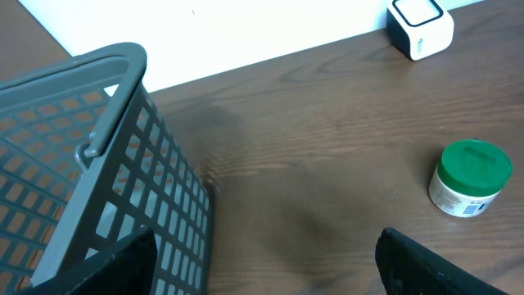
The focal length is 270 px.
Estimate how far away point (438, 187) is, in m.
0.333
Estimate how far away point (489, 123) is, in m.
0.415
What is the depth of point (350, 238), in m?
0.372
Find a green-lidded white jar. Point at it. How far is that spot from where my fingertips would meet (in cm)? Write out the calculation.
Where the fingertips would meet: at (261, 241), depth ~ 9.5 cm
Green-lidded white jar: at (472, 174), depth ~ 29.4 cm
Ahead = object depth - fingertip depth = 29.4 - 9.5 = 19.9 cm
Right of the fingertips ~ 23.3 cm
Down from the fingertips ~ -0.3 cm
Total distance = sqrt(ahead**2 + right**2 + down**2) = sqrt(19.9**2 + 23.3**2 + (-0.3)**2) = 30.6 cm
